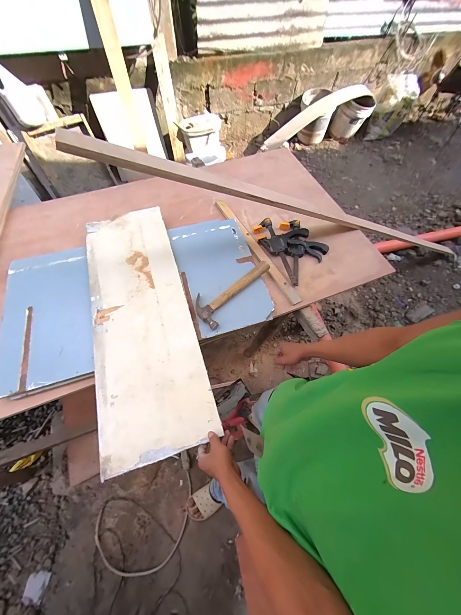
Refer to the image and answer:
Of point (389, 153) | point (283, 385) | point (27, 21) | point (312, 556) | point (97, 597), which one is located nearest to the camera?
point (312, 556)

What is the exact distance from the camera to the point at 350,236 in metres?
0.948

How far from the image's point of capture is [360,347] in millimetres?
440

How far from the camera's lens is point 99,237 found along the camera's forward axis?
0.865 m

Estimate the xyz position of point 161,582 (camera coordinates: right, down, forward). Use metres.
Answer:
(-0.279, 1.105, 0.903)

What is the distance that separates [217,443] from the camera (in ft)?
1.713

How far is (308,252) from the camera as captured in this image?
0.891 m

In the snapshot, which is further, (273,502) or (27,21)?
(27,21)

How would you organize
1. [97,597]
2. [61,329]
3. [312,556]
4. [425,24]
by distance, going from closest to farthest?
1. [312,556]
2. [61,329]
3. [97,597]
4. [425,24]

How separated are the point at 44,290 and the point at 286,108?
2475 millimetres

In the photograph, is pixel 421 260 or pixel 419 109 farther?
pixel 419 109

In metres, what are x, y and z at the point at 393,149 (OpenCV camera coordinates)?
(1.467, -1.417, 2.017)

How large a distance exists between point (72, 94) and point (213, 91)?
105.8 centimetres

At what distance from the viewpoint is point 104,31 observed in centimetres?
126.2

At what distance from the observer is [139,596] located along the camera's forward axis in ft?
2.880

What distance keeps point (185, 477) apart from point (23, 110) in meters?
2.354

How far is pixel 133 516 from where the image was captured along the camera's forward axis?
0.984 metres

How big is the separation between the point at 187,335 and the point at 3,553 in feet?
4.052

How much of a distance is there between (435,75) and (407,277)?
1.585 m

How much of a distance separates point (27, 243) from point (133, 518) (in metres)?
1.248

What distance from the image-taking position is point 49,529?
0.973 m

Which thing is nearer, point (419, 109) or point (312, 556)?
point (312, 556)

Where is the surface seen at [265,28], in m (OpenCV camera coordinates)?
(0.277, -2.175, 1.753)
